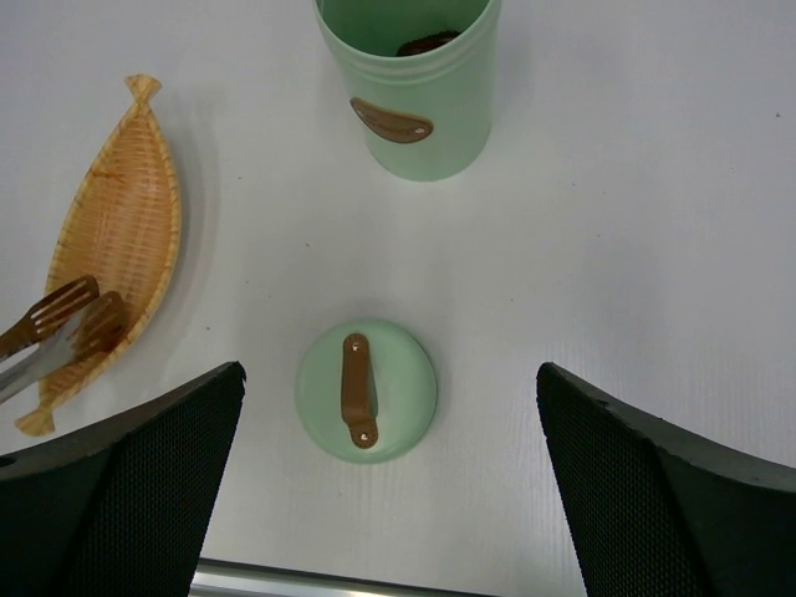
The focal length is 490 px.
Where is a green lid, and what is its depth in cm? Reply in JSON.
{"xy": [399, 392], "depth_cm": 35.0}
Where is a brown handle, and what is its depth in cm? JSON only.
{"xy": [355, 388], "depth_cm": 33.9}
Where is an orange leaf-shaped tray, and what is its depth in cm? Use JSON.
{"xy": [120, 233], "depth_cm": 42.0}
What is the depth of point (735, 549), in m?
0.061
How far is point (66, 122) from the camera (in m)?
0.455
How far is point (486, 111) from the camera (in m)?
0.358
